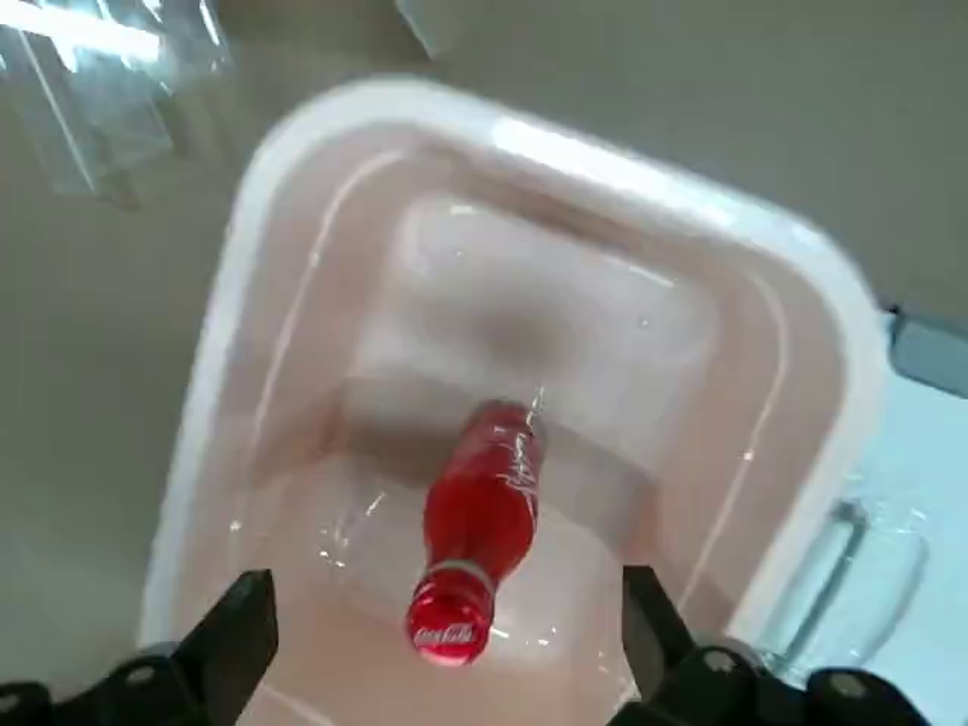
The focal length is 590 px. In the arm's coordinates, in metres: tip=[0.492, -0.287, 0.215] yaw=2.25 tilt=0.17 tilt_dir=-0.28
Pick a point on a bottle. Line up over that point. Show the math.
Bottle: at (481, 502)
Where the gripper would land: (519, 384)
Offset right in the image ≈ -0.005 m
Offset up in the image ≈ -0.020 m
Image right, in the arm's axes = (cos(yaw), sin(yaw)) = (cos(2.25), sin(2.25)) = (-0.628, 0.778)
Image up, in the arm's axes = (-sin(yaw), cos(yaw)) = (-0.778, -0.628)
Move = offset right * image right + offset up * image up = -0.005 * (-0.628, 0.778) + (-0.020) * (-0.778, -0.628) = (0.019, 0.009) m
Goal = tip + move = (0.492, -0.287) + (0.019, 0.009) = (0.511, -0.278) m
Length of the move = sqrt(0.019^2 + 0.009^2) = 0.021 m
Already lined up (within 0.02 m)? 0.021 >= 0.02, so no
